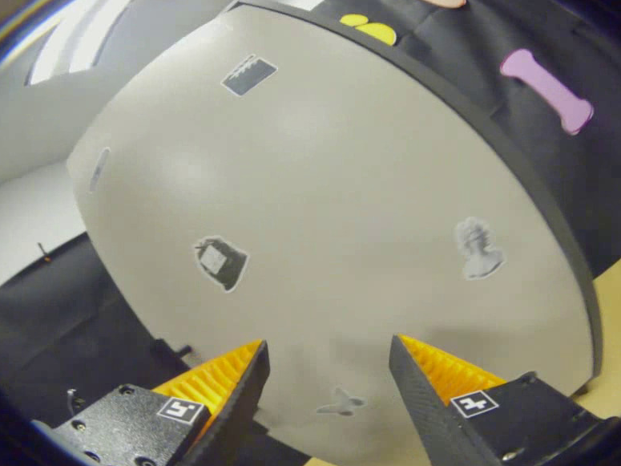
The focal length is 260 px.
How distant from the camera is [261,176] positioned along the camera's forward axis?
0.18 metres

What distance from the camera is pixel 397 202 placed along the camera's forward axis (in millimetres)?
147

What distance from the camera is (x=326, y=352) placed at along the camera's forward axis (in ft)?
0.59

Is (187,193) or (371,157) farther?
(187,193)

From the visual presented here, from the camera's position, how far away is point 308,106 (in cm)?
15.6

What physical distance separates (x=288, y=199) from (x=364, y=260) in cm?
6.6

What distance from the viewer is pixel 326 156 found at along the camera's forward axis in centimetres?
15.8

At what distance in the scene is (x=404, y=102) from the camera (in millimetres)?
135

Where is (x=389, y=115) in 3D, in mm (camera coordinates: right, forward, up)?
(47, 140, 81)

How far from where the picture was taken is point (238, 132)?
0.18m

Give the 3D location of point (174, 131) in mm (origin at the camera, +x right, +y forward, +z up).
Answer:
(-121, 201, 107)

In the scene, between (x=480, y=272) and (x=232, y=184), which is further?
(x=232, y=184)

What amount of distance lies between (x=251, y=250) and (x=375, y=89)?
0.15 meters

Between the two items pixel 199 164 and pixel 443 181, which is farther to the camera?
pixel 199 164

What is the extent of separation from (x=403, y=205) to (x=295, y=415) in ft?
0.81

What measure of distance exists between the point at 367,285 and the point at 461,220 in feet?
0.24

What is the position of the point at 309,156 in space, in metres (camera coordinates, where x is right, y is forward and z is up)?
(0.000, 0.162, 0.055)

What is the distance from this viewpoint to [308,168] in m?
0.16

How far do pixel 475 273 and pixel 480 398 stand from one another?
90 mm

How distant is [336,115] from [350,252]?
0.323ft

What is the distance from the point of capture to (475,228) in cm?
13.1
